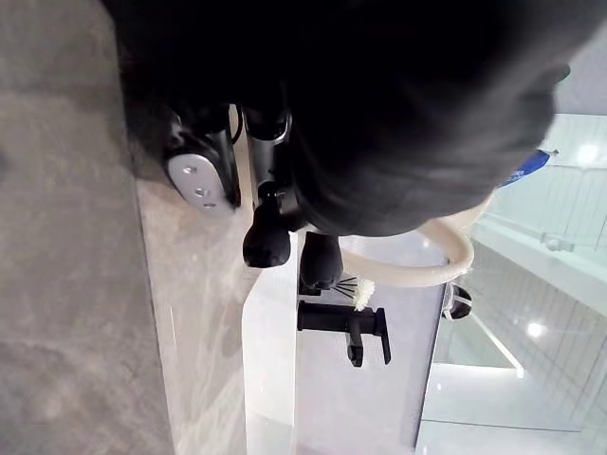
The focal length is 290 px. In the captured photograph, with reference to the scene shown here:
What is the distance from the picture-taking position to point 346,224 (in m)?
0.069

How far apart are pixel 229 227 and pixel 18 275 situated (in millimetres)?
79

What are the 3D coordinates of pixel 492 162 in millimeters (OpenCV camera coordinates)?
(33, -14, 53)

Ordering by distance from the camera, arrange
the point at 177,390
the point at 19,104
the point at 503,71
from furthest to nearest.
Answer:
the point at 177,390 > the point at 19,104 > the point at 503,71

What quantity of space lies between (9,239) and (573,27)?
0.119 m

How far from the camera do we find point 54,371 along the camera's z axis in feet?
0.269

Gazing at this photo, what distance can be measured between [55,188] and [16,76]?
1.00 inches

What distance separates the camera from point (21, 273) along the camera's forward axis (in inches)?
2.76

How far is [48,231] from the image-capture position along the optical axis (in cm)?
7.3

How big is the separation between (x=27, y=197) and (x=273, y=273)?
139mm

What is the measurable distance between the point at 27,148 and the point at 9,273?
3.1 centimetres

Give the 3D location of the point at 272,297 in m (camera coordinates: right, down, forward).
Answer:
(-0.025, 0.038, 0.183)

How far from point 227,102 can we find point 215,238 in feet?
0.226

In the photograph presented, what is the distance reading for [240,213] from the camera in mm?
144

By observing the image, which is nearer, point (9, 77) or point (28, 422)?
point (9, 77)

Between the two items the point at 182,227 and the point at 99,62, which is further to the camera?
the point at 182,227

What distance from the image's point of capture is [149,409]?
0.114 meters

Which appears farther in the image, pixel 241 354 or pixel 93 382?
pixel 241 354

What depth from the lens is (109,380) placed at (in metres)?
0.094

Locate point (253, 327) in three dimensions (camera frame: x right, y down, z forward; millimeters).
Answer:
(-34, 51, 165)

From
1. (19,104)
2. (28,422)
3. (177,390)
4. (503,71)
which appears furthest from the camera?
(177,390)

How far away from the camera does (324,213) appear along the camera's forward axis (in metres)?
0.069

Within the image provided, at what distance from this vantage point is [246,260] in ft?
0.318
